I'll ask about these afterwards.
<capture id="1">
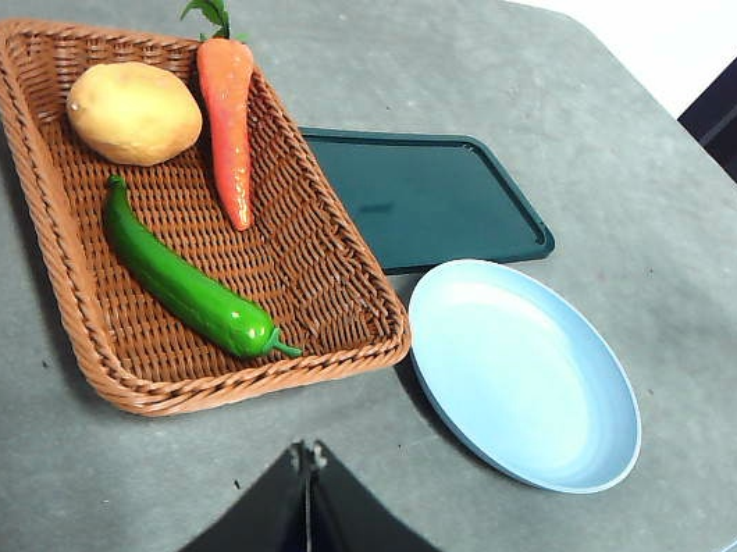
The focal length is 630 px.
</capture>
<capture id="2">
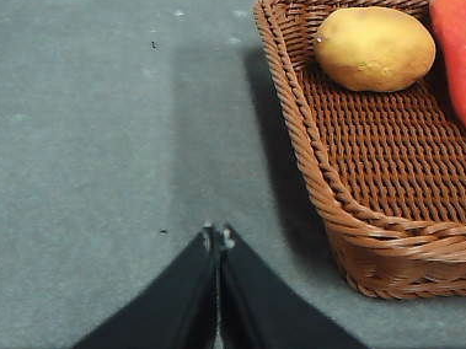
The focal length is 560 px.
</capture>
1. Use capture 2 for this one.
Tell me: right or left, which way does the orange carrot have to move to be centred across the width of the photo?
Left.
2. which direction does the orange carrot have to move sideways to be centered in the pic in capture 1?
Right.
